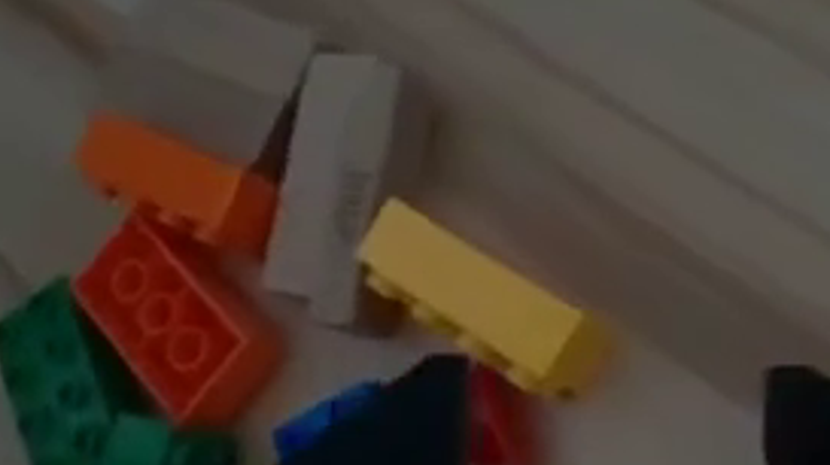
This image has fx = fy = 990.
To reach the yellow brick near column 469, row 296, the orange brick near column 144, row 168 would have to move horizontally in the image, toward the right.
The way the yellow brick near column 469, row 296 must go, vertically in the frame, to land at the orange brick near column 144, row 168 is up.
